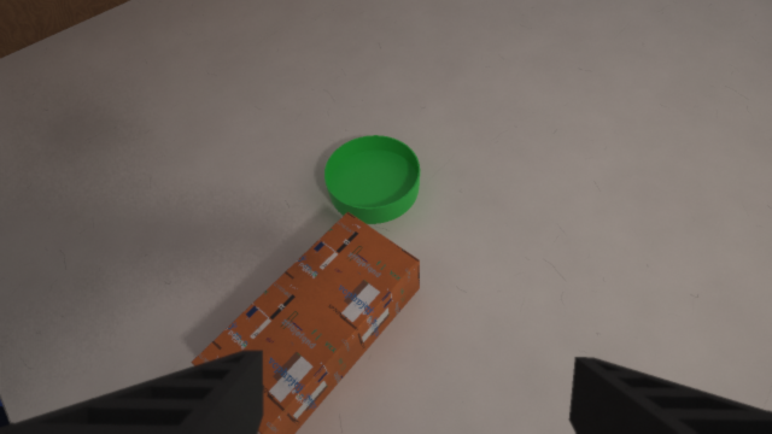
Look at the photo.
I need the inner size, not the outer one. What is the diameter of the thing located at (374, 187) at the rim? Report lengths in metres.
approx. 0.085 metres

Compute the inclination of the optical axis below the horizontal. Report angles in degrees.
approx. 55°

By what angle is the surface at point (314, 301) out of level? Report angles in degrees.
approx. 0°

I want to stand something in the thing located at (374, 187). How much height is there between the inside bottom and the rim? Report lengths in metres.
approx. 0.019 metres

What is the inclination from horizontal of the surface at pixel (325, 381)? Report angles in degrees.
approx. 90°

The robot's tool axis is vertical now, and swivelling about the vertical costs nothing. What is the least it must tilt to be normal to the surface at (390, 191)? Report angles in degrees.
approx. 0°

